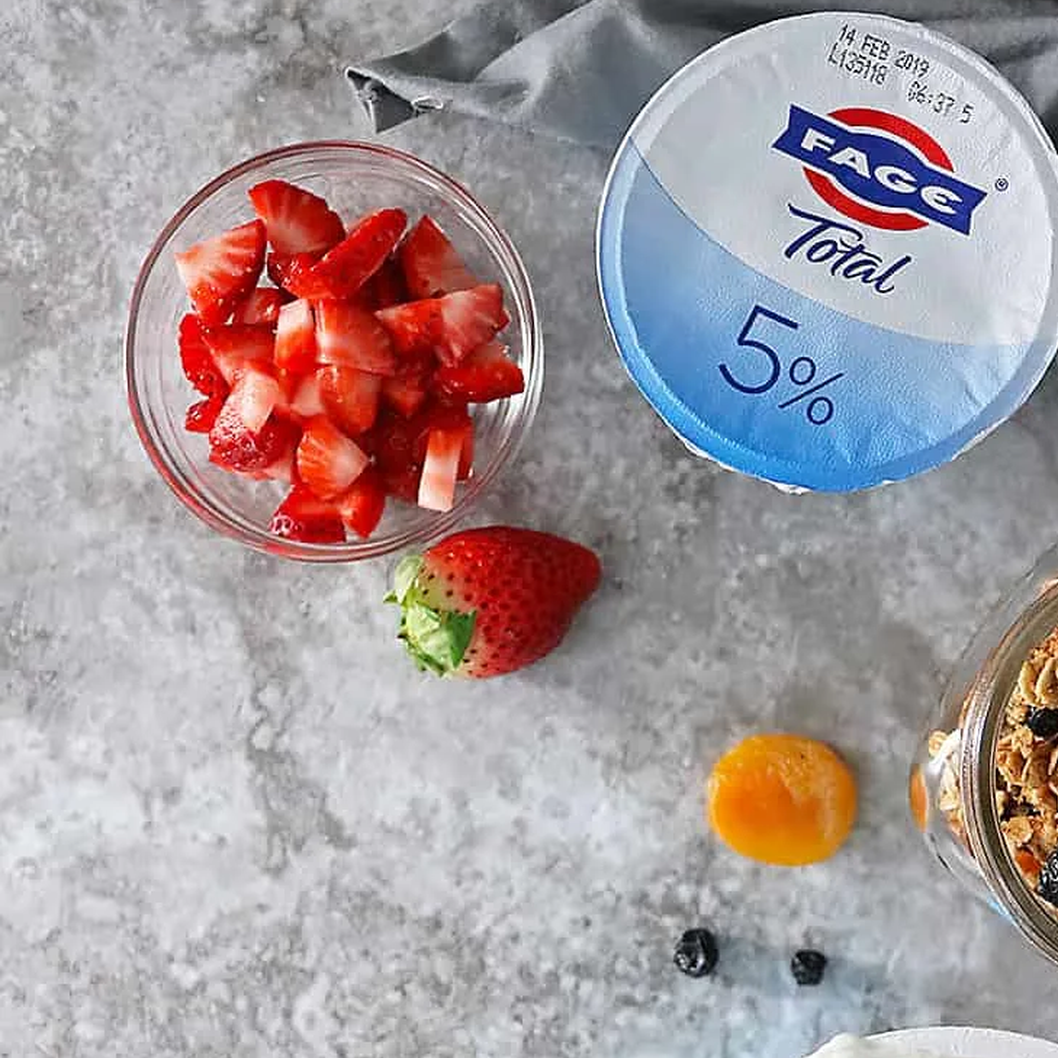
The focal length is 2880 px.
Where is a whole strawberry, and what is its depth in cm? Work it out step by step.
Position in the image: (492, 600)
Endpoints: (399, 624), (598, 568)
Size in the image = sqrt((598 - 399)**2 + (624 - 568)**2) = 207 px
True size ~ 4.3 cm
Depth = focal length * true size / size in the image = 2880 * 4.3 / 207 = 59.8 cm
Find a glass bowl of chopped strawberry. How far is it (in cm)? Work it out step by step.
Position in the image: (333, 350)
Endpoints: (266, 550), (399, 151)
Size in the image = sqrt((399 - 266)**2 + (550 - 151)**2) = 421 px
True size ~ 8.7 cm
Depth = focal length * true size / size in the image = 2880 * 8.7 / 421 = 59.5 cm
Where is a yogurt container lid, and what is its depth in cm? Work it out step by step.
Position in the image: (836, 250)
Endpoints: (618, 350), (1055, 151)
Size in the image = sqrt((1055 - 618)**2 + (350 - 151)**2) = 480 px
True size ~ 9.4 cm
Depth = focal length * true size / size in the image = 2880 * 9.4 / 480 = 56.4 cm
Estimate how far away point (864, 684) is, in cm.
61.3
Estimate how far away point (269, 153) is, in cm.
59.7
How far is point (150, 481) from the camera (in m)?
0.61
